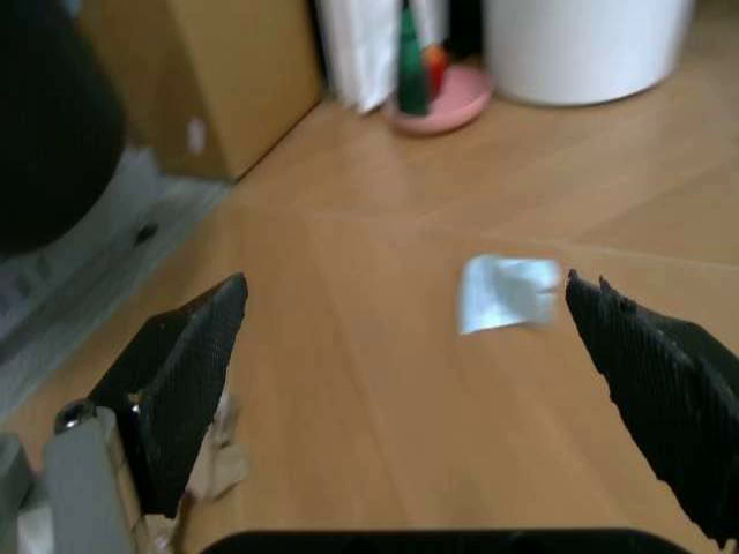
Could you tell me whether the pale folded scrap would fit into a gap 200 millimeters wide? (yes/no) Yes
What's the camera depth reading for the pale folded scrap? No need to be exact. 410 millimeters
